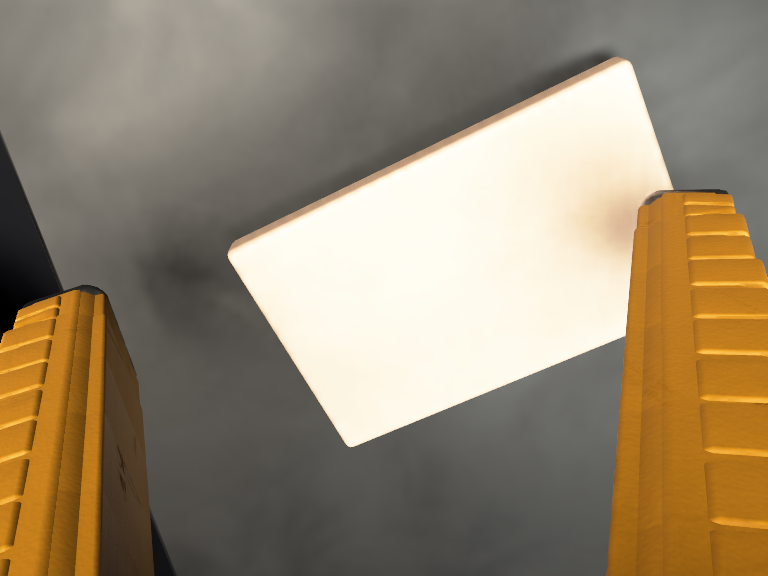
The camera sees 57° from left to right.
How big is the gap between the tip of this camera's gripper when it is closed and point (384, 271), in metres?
0.017

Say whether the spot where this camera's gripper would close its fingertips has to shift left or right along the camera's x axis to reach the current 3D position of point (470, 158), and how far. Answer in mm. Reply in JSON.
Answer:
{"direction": "right", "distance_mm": 23}

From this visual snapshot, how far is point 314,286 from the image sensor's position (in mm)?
186

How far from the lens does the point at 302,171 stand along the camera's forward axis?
0.183m

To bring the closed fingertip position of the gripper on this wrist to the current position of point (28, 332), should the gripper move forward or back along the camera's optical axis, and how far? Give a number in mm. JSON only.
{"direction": "back", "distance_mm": 27}

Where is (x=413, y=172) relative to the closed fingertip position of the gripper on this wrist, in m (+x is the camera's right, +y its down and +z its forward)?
(0.009, -0.029, 0.005)

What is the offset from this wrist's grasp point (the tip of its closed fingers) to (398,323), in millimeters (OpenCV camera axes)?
(6, 9, 22)

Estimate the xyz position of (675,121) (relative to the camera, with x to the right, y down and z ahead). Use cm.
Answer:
(7.4, -4.2, 17.8)

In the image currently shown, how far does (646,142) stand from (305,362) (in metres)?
0.105

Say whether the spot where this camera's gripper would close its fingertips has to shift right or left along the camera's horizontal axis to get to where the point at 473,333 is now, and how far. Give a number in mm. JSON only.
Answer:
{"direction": "right", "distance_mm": 27}

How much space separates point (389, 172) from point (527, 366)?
6.7 centimetres

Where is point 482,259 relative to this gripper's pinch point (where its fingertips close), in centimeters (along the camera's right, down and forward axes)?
(2.8, -0.8, 1.5)

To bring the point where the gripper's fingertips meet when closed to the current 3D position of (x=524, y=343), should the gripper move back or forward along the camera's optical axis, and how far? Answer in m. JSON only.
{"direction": "forward", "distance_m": 0.025}

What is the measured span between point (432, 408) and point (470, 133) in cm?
7.9

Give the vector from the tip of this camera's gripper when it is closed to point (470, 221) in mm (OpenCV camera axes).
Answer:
(24, -18, 10)

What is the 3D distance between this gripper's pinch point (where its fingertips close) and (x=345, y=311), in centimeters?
2.3

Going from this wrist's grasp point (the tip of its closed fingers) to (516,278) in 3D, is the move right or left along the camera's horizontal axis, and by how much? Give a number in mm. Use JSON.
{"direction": "right", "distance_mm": 37}

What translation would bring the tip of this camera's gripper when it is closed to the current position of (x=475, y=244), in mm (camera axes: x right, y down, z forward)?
(26, -12, 13)

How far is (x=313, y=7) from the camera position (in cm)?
16.7

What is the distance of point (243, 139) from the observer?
180mm
